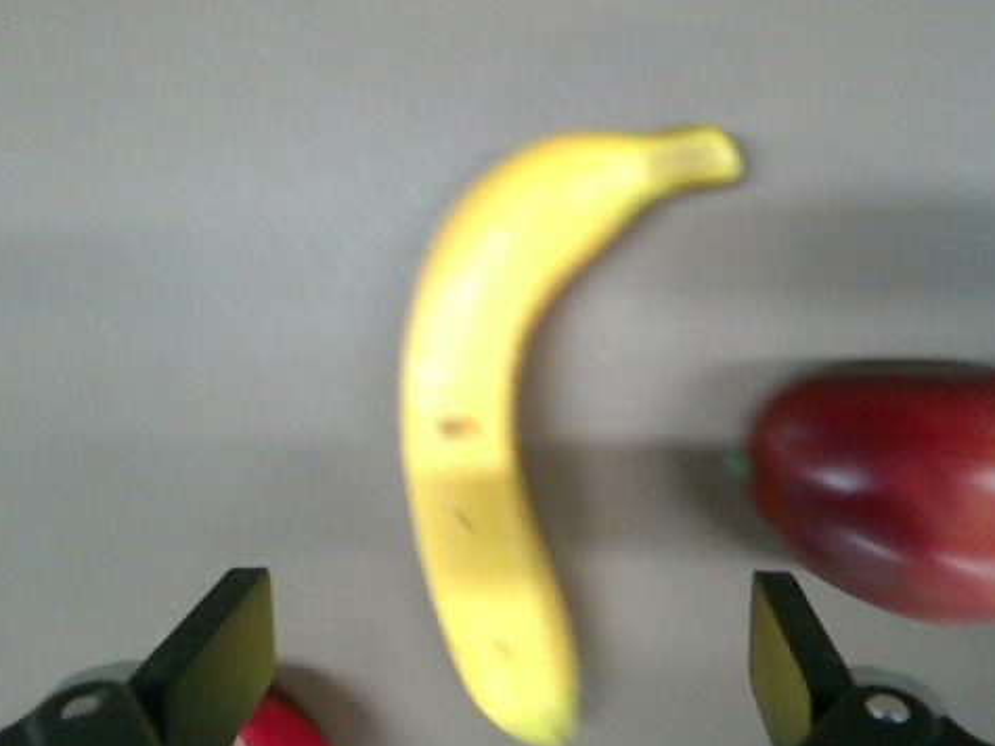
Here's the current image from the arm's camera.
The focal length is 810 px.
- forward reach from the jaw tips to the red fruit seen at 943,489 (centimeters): 2.6
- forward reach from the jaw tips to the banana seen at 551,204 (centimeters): 6.7
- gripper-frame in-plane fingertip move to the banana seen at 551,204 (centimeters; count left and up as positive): [-0.7, 8.5]
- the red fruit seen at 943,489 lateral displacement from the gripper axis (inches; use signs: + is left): -3.9
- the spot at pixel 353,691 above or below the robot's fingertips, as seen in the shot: below
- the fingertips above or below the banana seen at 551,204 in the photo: below
